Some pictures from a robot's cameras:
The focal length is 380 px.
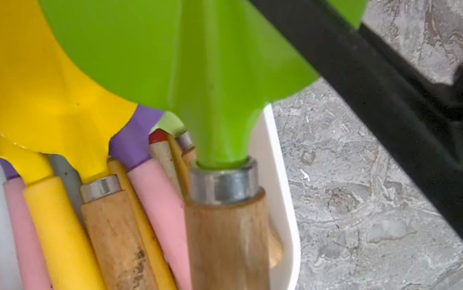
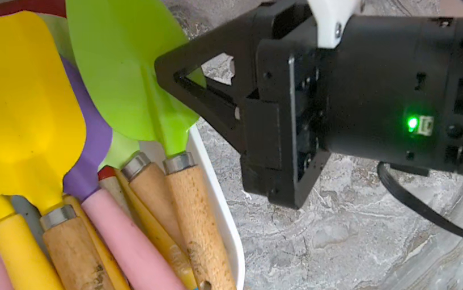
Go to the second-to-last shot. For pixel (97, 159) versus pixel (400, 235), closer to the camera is pixel (97, 159).
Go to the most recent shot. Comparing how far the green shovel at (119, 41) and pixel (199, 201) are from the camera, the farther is pixel (199, 201).
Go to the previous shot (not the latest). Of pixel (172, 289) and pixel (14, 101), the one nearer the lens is pixel (14, 101).
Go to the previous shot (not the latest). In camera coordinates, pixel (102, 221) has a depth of eighteen centimetres.
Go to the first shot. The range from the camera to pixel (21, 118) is seventeen centimetres.
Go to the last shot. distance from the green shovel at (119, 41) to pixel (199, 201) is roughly nine centimetres
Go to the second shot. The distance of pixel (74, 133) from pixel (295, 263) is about twenty-three centimetres.
